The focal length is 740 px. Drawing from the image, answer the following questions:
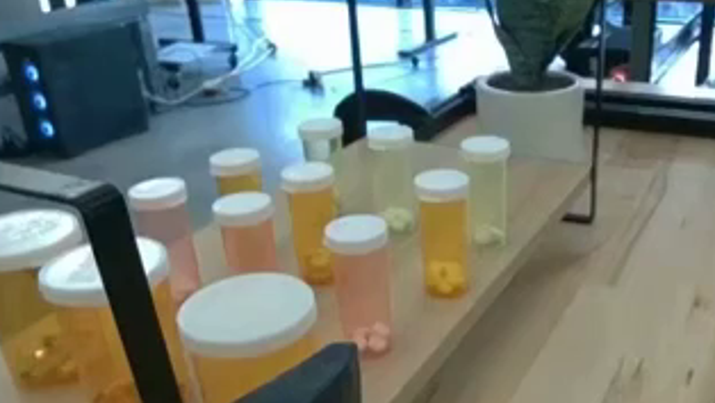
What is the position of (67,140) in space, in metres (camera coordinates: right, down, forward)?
(-1.078, -0.226, 3.028)

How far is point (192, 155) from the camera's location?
115.09 inches

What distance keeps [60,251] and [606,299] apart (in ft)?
0.994

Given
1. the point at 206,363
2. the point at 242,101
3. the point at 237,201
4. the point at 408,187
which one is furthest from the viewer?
the point at 242,101

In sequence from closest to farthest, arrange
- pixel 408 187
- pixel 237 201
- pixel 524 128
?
pixel 237 201 → pixel 408 187 → pixel 524 128

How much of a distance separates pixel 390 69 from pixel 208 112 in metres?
0.820

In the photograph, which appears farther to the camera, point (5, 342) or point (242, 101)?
point (242, 101)

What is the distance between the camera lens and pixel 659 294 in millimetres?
442

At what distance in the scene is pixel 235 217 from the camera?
0.346m

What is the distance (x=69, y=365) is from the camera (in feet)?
1.104

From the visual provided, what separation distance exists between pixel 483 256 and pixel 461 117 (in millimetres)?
410

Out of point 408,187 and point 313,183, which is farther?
point 408,187

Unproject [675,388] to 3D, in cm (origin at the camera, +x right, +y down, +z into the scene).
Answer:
(16.6, 9.8, 36.0)

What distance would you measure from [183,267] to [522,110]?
0.335m

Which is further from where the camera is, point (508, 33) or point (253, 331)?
point (508, 33)

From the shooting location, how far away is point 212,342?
0.798 feet

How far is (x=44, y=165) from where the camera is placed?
9.871 ft

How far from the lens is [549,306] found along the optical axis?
0.446 meters

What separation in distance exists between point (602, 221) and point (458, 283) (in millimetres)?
217

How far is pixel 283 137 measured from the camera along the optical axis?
302.6 centimetres

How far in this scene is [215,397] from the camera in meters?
0.254

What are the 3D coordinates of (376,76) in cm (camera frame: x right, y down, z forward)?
(9.9, -55.7, 337.5)
